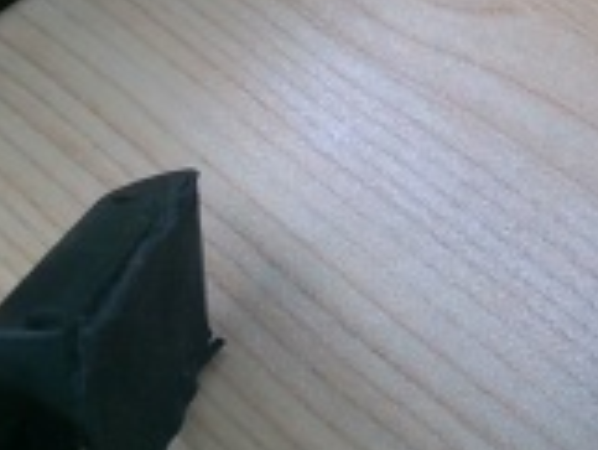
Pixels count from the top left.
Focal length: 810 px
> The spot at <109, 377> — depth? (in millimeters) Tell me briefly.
Measured from the camera, the spot at <109, 377> is 68 mm away.
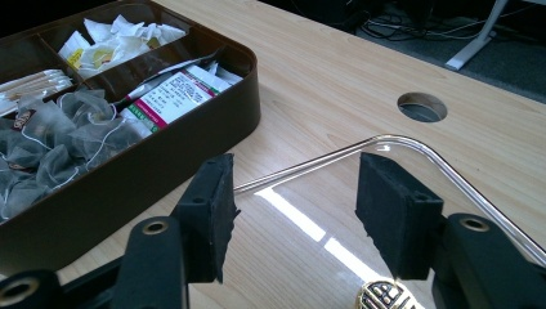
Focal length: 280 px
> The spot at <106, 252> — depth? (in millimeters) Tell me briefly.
Measured from the camera, the spot at <106, 252> is 205 mm away.
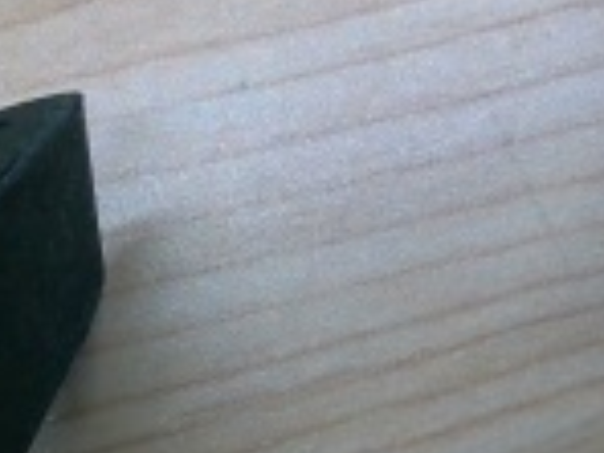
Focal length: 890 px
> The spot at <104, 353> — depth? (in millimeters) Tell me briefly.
Measured from the camera, the spot at <104, 353> is 103 mm away.
